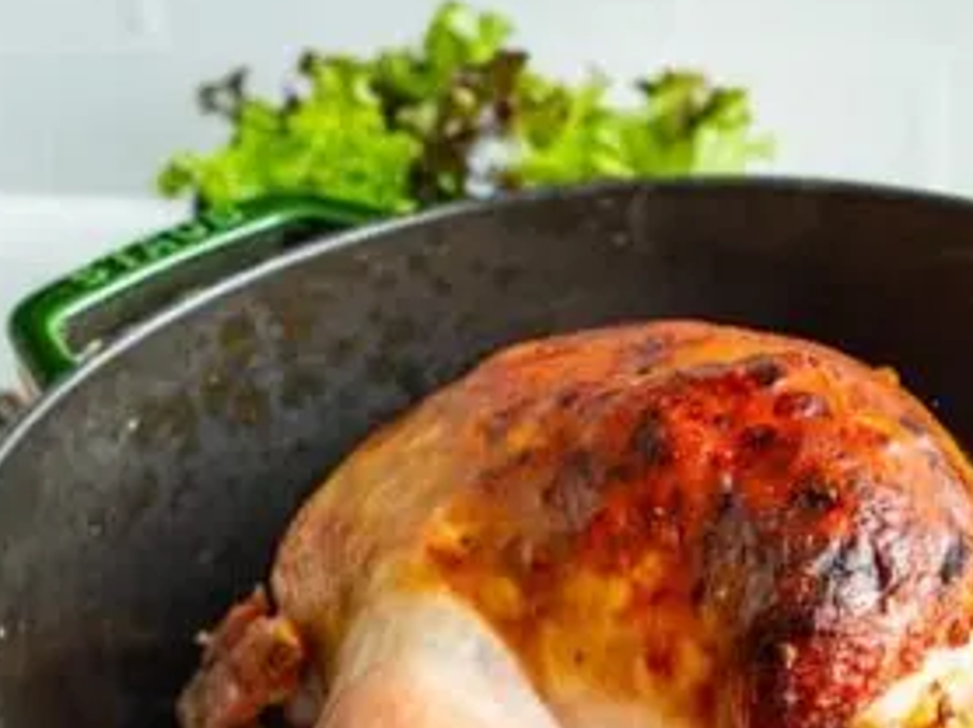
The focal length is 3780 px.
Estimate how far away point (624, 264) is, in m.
0.763
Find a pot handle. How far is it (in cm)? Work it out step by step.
Position in the image: (159, 278)
Opposite edges: (15, 344), (372, 208)
Apparent span = √((372 − 15)² + (344 − 208)²) = 382 px
Actual span ≈ 7.5 cm
Depth = focal length × actual span / apparent span = 3780 × 7.5 / 382 = 74.2 cm
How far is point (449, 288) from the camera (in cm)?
75.6
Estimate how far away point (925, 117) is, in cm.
106.5
